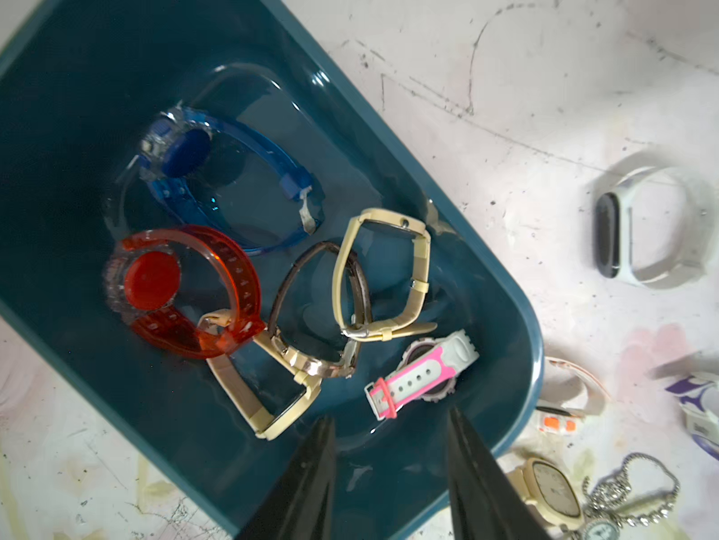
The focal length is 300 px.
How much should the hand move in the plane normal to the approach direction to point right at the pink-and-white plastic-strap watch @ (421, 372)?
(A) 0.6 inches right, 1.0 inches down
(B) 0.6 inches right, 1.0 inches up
A
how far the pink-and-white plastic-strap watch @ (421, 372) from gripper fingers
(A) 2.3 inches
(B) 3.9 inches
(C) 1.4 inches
A
